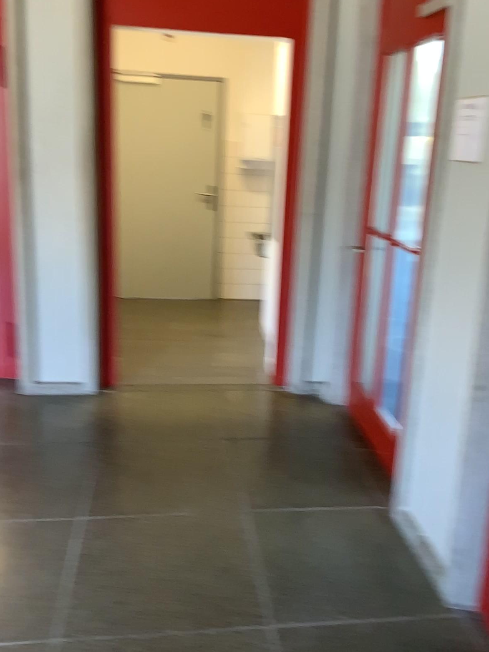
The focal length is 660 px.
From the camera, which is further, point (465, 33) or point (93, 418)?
point (93, 418)

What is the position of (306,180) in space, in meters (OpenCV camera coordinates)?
(0.37, -0.86, 3.89)

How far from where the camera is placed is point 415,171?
9.77 feet

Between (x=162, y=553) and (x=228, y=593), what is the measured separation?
13.1 inches

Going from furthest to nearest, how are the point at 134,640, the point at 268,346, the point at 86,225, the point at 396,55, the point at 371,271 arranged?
the point at 268,346 > the point at 86,225 > the point at 371,271 > the point at 396,55 > the point at 134,640

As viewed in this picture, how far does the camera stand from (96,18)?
3.57 metres

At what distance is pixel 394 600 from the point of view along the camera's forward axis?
232cm

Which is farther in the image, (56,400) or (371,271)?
(56,400)

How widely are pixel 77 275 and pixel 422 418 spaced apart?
2176 mm

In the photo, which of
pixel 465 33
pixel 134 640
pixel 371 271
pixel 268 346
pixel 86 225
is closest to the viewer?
pixel 134 640

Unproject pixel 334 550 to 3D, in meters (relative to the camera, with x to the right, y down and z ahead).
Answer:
(0.35, 0.87, 2.59)

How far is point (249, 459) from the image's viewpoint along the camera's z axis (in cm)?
329

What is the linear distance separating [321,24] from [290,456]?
2359mm

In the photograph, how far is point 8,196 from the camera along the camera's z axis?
154 inches

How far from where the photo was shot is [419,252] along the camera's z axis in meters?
2.83

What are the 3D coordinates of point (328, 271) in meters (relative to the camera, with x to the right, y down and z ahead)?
(0.50, -0.32, 3.94)

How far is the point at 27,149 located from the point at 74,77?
472mm

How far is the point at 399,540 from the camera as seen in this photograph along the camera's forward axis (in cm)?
267

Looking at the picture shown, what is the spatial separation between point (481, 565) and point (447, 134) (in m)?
1.52

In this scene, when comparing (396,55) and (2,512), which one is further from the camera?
(396,55)

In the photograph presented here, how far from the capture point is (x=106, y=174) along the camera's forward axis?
12.5 ft

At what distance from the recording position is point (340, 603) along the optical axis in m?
2.31

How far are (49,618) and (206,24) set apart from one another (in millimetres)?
2986
